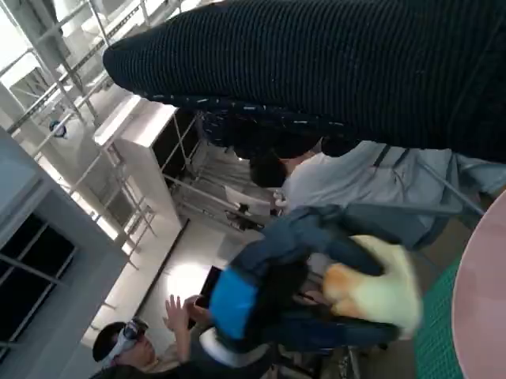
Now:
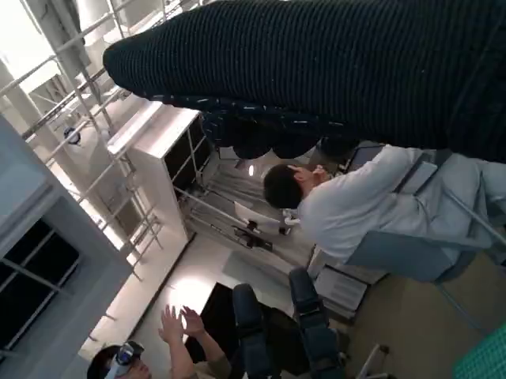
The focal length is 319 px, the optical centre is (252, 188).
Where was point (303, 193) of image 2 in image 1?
[287, 172]
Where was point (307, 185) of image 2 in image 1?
[290, 164]
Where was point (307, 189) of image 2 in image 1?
[290, 168]
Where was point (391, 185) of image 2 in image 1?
[369, 159]
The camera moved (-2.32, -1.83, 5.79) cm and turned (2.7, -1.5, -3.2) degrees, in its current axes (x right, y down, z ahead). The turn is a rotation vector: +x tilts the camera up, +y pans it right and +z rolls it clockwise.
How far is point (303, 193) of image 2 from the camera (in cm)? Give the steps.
Match in image 1: (287, 172)
Lens distortion: small
Without the rotation = (287, 172) rotated by (-2.7, 1.5, 3.2) degrees = (296, 189)
Disparity in x = 296 - 303 = -7 px, too small to triangulate
Depth by eye ≈ 140.7 cm
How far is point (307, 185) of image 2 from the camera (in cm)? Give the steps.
Match in image 1: (290, 164)
Lens distortion: small
Without the rotation = (290, 164) rotated by (-2.7, 1.5, 3.2) degrees = (299, 181)
Disparity in x = 299 - 307 = -8 px, too small to triangulate
Depth by eye ≈ 142.0 cm
